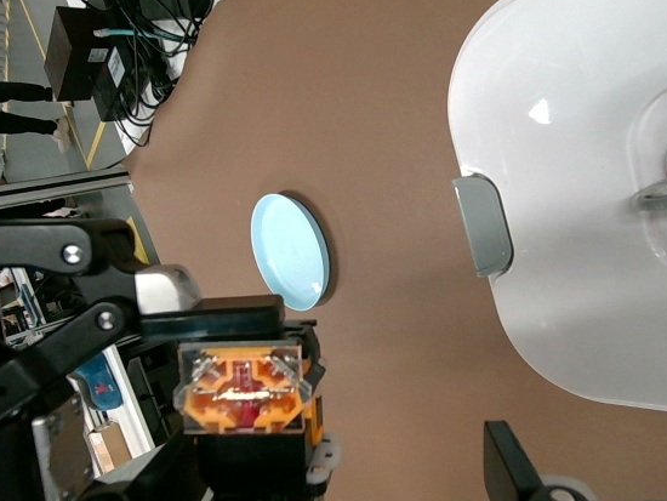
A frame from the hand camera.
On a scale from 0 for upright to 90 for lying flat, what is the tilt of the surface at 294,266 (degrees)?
Around 90°
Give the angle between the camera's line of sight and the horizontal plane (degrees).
Around 37°
